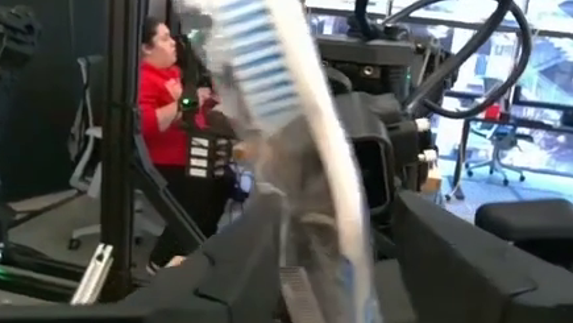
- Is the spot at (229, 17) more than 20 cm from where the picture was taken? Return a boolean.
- false
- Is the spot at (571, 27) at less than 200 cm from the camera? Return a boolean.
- false
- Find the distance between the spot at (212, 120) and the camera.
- About 173 cm.
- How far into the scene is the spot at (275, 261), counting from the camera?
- About 10 cm from the camera.
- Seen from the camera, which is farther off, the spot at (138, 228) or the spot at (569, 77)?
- The spot at (569, 77) is more distant.
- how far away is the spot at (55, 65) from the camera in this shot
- I'd say 289 cm.
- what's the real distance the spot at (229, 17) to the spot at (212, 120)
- Approximately 165 cm.
